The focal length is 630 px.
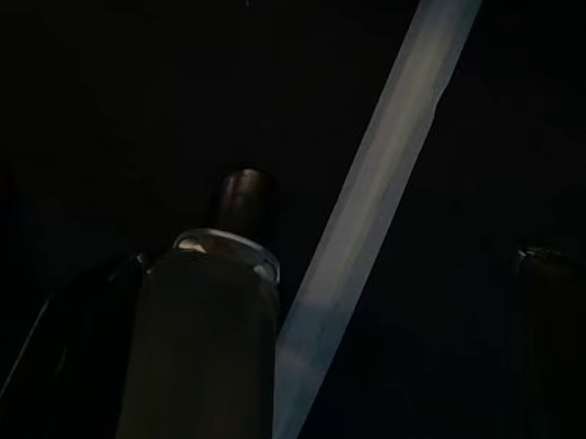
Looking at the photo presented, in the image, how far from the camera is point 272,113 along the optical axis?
0.644 meters

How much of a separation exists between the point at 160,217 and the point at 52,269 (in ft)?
0.418

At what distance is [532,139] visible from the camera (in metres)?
0.648

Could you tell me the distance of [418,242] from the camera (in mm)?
665

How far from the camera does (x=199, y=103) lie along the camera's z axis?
25.30 inches

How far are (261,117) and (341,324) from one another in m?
0.233

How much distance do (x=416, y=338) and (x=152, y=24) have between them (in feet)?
1.404

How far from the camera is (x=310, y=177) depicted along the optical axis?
0.654 meters

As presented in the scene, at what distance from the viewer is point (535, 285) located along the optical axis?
0.339 ft

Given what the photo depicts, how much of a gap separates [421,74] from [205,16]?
22.7cm

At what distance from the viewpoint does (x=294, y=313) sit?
676 mm

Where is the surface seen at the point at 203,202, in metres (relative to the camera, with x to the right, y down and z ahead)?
(-0.093, -0.019, 0.658)

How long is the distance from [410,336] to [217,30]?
0.377 m

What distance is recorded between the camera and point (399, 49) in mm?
634

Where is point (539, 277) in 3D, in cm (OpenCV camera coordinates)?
(4.0, 0.9, 10.3)

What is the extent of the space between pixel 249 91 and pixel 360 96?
0.114 metres

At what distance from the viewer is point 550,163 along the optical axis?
652 millimetres

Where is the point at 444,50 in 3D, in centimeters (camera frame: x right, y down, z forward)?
(15.4, -17.2, 63.4)
